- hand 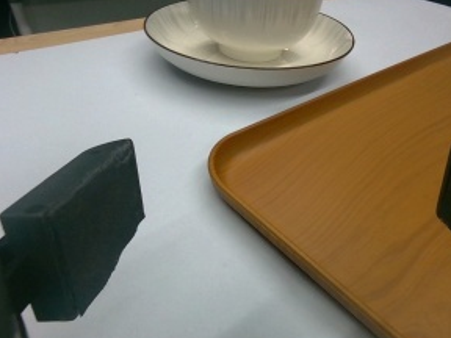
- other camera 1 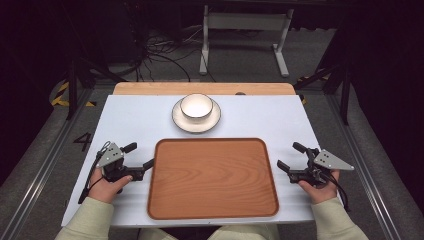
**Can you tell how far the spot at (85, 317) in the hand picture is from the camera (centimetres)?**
12.6

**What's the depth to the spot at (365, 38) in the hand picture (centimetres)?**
38.5

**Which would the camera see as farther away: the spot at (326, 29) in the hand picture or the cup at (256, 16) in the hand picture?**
spot at (326, 29) in the hand picture

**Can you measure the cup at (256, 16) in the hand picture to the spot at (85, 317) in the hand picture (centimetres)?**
21.1

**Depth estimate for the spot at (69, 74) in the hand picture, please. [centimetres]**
28.6

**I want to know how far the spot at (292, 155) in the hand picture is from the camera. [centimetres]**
20.2

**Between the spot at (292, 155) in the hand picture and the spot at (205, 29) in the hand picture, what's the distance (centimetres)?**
13.6

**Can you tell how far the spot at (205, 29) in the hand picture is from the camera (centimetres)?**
27.2

